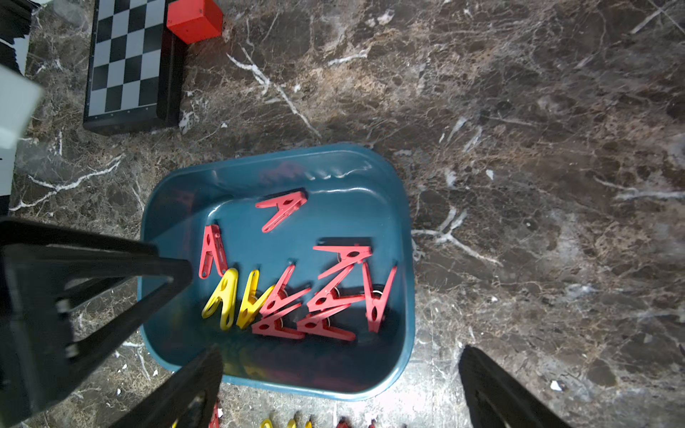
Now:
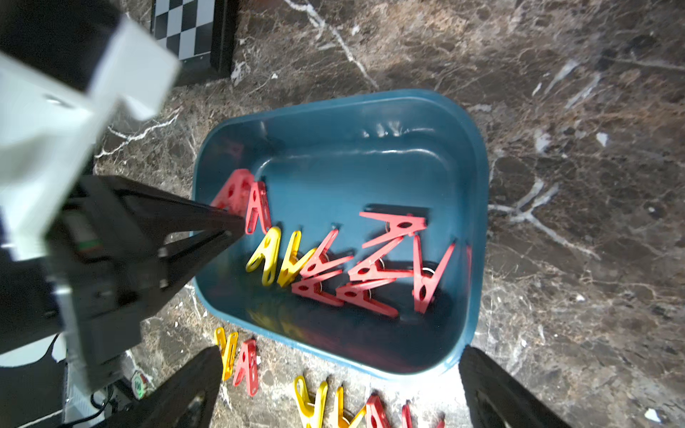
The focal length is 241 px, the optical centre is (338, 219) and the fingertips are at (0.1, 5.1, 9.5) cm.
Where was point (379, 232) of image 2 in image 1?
[332, 263]
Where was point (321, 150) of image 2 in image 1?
[274, 192]
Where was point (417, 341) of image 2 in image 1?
[373, 359]
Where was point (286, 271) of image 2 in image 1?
[245, 312]
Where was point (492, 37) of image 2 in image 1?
[406, 98]
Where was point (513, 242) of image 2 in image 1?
[440, 259]
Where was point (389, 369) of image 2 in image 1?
[350, 391]
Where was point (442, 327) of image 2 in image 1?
[391, 343]
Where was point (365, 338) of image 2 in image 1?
[327, 365]
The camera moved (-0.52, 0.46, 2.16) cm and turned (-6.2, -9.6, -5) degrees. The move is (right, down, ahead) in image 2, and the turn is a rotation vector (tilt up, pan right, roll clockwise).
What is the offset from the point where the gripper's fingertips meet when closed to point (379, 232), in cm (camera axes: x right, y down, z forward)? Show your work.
Match in image 1: (332, 263)
Lens distortion: small
Without the rotation = (332, 263) rotated by (6.2, 9.6, 5) degrees = (370, 238)
Shift in x = 370 − 379 = -9 px, too small to triangulate
Depth by eye ≈ 21.5 cm
Right of the camera = (x − centre x) × depth ÷ focal length = (379 − 338) × 21.5 ÷ 241 = 3.7 cm
Down from the camera = (y − centre y) × depth ÷ focal length = (232 − 219) × 21.5 ÷ 241 = 1.2 cm
From the fingertips = (right, down, depth) − fingertips = (3.7, 1.2, 21.5) − (0.1, 5.1, 9.5) = (3.6, -3.9, 12.0) cm
Would closing now pinch that exact spot? no
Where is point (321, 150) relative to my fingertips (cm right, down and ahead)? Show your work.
Match in image 1: (274, 192)
Lens distortion: small, but non-square pixels can throw off triangulation
Depth by eye ≈ 23.8 cm
Right of the camera ≈ -1.7 cm
Down from the camera ≈ -6.4 cm
From the fingertips = (right, down, depth) − fingertips = (-1.7, -6.4, 23.8) − (0.1, 5.1, 9.5) = (-1.8, -11.5, 14.3) cm
Would closing now pinch that exact spot? no
